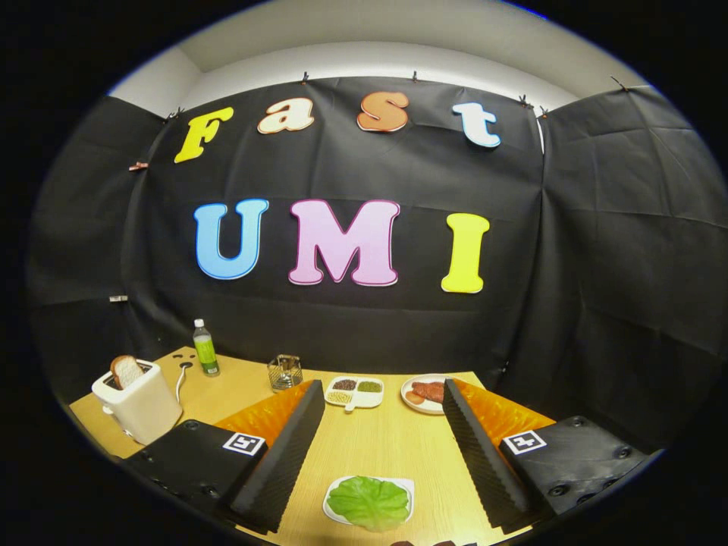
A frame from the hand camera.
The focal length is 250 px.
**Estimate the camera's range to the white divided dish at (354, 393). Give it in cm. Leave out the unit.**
59.6

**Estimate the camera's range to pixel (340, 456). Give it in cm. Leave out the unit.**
35.8

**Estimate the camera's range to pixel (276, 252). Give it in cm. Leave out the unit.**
81.1

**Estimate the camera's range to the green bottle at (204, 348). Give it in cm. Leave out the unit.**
62.9

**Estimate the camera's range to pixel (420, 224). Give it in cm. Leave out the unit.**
80.2

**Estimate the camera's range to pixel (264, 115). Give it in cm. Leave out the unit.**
78.6

